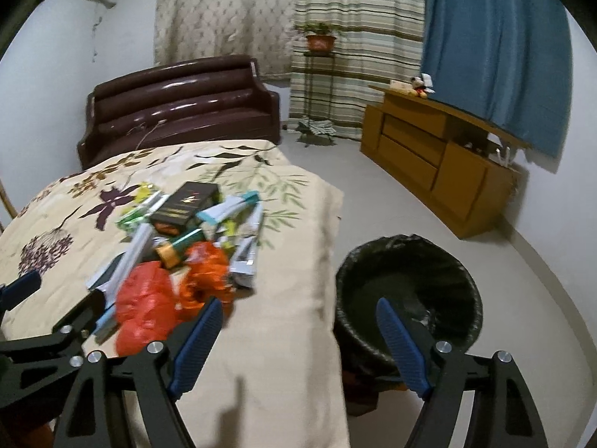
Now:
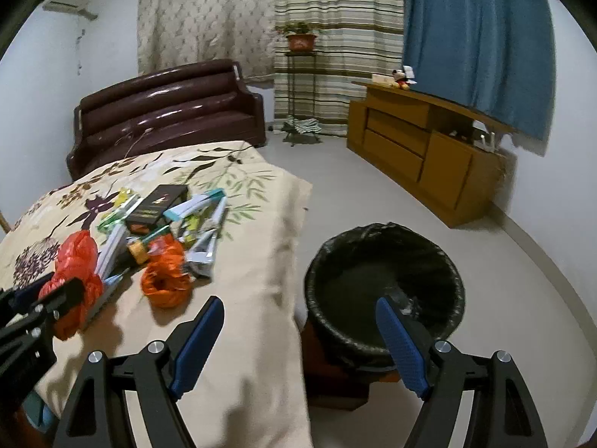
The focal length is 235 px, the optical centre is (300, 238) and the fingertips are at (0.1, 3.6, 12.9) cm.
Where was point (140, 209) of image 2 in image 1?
[167, 207]
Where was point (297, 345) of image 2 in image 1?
[337, 358]
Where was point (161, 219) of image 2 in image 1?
[192, 220]
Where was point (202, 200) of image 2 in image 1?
[238, 203]
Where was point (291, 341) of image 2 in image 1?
[332, 355]
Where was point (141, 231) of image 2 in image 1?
[168, 231]
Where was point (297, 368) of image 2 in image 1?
[337, 381]
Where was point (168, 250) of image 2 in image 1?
[210, 260]
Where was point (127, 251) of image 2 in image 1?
[154, 254]
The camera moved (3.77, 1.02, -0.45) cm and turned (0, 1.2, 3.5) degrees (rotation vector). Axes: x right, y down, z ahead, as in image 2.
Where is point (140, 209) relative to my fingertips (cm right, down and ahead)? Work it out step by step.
Match in image 1: (167, 207)
Lens distortion: too large to triangulate
Estimated depth ≈ 24.4 cm
Right of the camera ≈ -20.2 cm
Down from the camera ≈ -3.7 cm
From the fingertips = (right, down, depth) - fingertips = (-20.2, -3.7, 24.4) - (0.1, 3.6, 12.9) = (-20.3, -7.3, 11.5) cm
If I closed now, would that point be between the fingertips? no
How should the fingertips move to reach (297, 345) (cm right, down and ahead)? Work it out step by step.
Match in image 1: (337, 358)
Lens distortion: too large to triangulate
Estimated depth ≈ 19.0 cm
Right of the camera ≈ -0.3 cm
Down from the camera ≈ 9.3 cm
From the fingertips = (right, down, depth) - fingertips = (-0.3, 9.3, 19.0) - (0.1, 3.6, 12.9) = (-0.4, 5.7, 6.1) cm
If I closed now, would that point be between the fingertips? no
